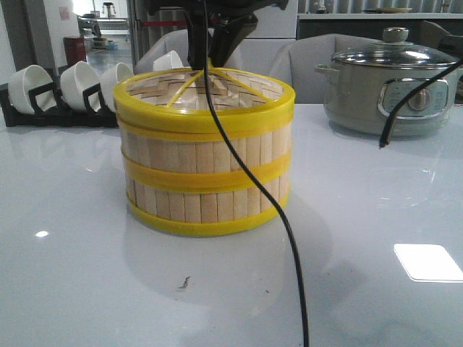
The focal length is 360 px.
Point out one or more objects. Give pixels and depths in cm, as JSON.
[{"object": "glass pot lid", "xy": [396, 50], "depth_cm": 69.7}]
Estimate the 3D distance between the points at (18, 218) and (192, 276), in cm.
24.9
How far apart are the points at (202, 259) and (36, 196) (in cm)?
27.6
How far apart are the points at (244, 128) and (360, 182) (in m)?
0.254
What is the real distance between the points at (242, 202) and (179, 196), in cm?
7.0
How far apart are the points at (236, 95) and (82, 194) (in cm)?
26.8
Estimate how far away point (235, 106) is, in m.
0.371
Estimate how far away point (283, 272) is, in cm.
35.2
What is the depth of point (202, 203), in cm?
38.6
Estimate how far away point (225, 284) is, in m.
0.337
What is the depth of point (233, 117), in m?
0.353
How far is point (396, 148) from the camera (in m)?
0.660
